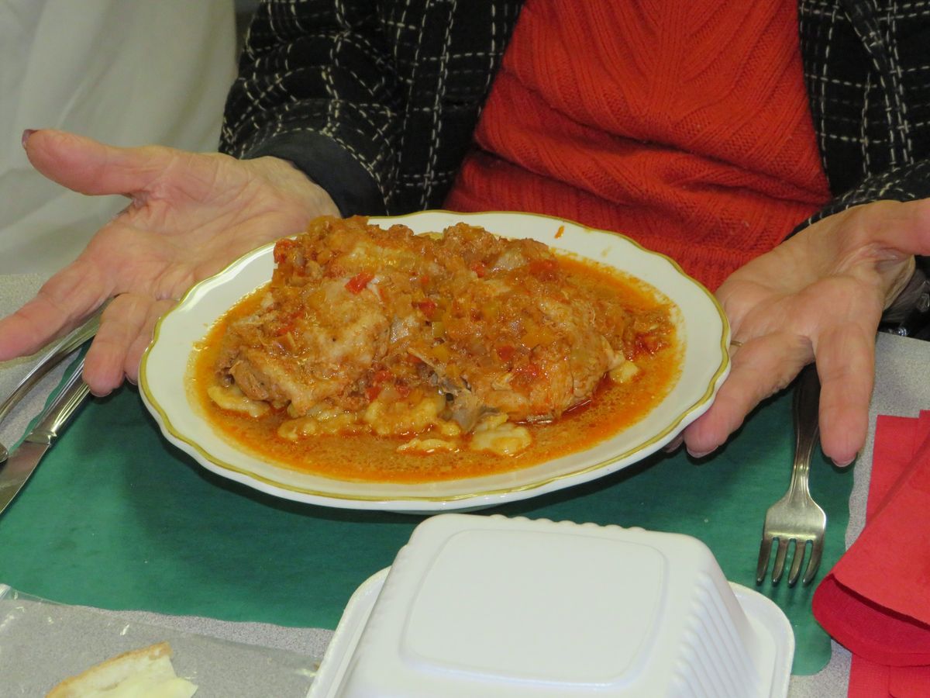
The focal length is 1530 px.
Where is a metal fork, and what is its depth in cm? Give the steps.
Location: (797, 498)
Edge pixels: (787, 583), (812, 366)
Span in pixels = √((812 − 787)² + (583 − 366)²) = 218 px
Real span ≈ 9.3 cm
Depth = focal length × real span ÷ span in pixels = 1530 × 9.3 ÷ 218 = 65.3 cm
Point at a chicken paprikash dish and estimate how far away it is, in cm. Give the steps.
Location: (431, 354)
Edge pixels: (192, 362), (680, 343)
Span in pixels = √((680 − 192)² + (362 − 343)²) = 488 px
Real span ≈ 22.6 cm
Depth = focal length × real span ÷ span in pixels = 1530 × 22.6 ÷ 488 = 70.9 cm
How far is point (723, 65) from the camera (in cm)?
87.4
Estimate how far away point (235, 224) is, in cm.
89.6
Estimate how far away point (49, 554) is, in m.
0.669
